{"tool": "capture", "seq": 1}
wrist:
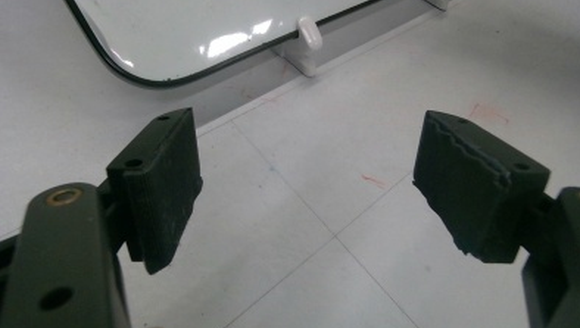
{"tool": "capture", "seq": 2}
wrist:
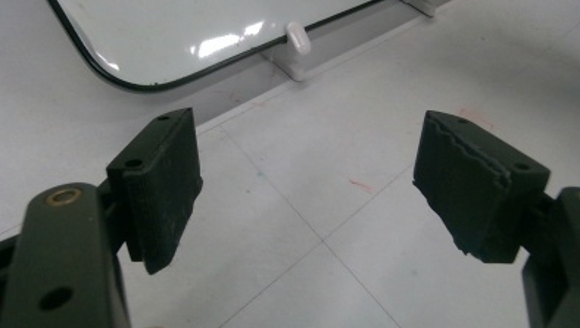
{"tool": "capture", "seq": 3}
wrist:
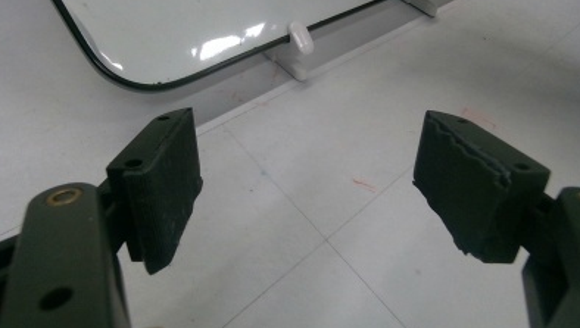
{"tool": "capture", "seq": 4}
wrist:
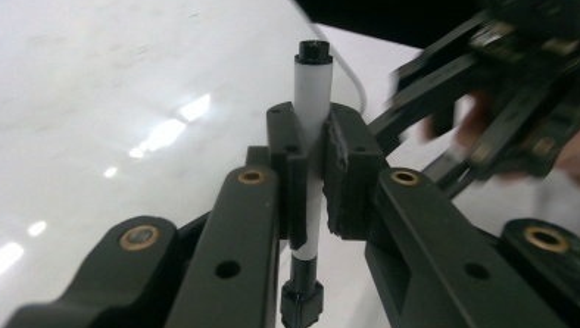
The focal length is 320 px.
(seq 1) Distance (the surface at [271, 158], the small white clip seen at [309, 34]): 83 mm
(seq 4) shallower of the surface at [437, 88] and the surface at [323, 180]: the surface at [323, 180]
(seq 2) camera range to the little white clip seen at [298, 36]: 201 mm
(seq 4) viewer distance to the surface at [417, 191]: 74 mm
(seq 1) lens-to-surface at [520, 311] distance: 151 mm
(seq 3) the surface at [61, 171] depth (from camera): 163 mm
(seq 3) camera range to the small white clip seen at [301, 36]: 201 mm
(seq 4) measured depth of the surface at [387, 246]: 82 mm
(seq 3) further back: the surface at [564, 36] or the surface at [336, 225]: the surface at [564, 36]
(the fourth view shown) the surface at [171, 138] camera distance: 219 mm
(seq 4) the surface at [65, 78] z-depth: 194 mm
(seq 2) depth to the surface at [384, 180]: 188 mm
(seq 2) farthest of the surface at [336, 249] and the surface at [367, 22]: the surface at [367, 22]
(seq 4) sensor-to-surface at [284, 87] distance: 287 mm
